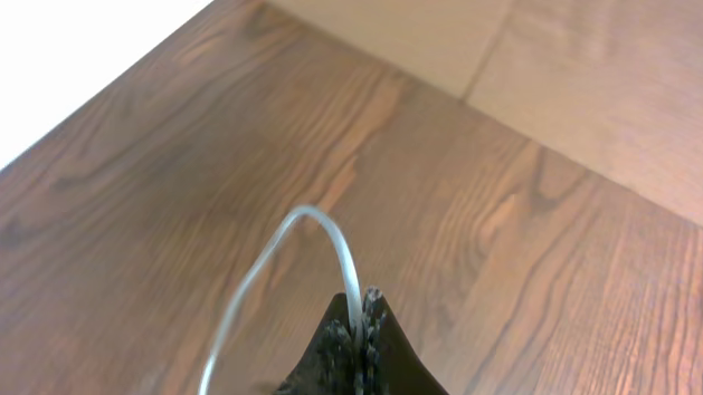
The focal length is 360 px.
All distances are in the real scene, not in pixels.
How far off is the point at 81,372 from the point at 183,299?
4.32 inches

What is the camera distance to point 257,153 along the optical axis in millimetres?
458

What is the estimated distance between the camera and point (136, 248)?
39.9 cm

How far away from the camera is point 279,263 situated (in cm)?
40.0

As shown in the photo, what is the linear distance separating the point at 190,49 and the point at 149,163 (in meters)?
0.193

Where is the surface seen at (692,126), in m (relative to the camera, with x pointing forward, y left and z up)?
(0.360, -0.340, 0.071)

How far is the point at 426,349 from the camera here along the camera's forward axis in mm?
370

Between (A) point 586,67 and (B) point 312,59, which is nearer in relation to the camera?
(A) point 586,67

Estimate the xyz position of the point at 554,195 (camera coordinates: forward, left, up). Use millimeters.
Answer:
(454, -255, 2)

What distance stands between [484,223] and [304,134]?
25.1cm

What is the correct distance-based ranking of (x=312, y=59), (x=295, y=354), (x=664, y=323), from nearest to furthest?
(x=295, y=354) → (x=664, y=323) → (x=312, y=59)

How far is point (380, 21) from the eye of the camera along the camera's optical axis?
48.1 cm

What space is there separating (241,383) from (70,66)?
420 mm

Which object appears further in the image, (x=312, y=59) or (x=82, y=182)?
(x=312, y=59)

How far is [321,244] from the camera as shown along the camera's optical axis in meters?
0.412

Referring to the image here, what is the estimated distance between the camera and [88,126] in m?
0.461

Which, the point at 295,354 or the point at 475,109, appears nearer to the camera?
the point at 295,354

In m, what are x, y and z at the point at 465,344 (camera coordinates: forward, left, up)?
(0.375, -0.118, -0.152)

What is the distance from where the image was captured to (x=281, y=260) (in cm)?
40.2

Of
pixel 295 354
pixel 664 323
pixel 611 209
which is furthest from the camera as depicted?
pixel 611 209

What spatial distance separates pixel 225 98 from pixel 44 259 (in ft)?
0.915

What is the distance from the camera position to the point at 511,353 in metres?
0.373

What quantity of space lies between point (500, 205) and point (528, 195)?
0.134ft
